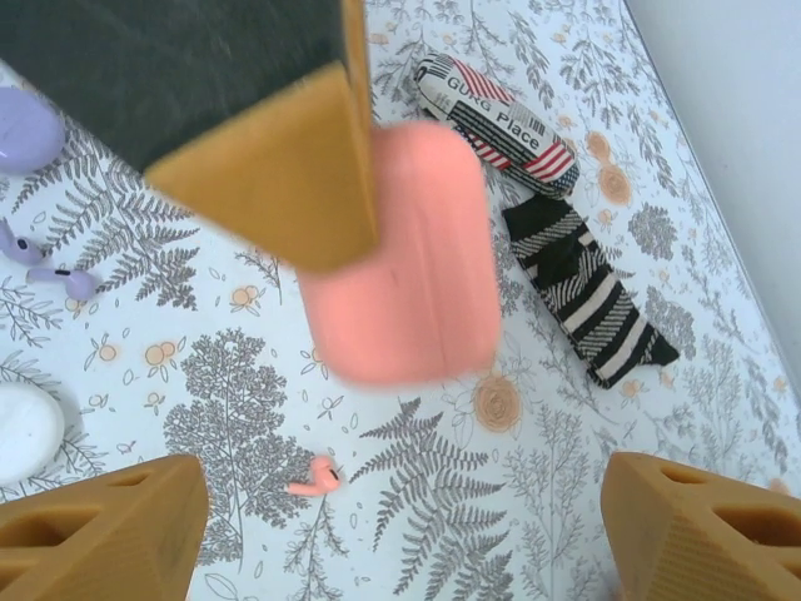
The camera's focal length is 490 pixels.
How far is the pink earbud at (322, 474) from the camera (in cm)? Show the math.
Physical size ≈ 2.6 cm
Edges: (304, 496), (334, 462)
Apparent size = √((334 - 304)² + (496 - 462)²) = 45 px
Distance = focal length × physical size / apparent size = 490 × 2.6 / 45 = 28.3 cm
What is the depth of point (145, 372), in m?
0.281
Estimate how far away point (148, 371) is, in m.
0.281
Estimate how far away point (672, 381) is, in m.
0.431
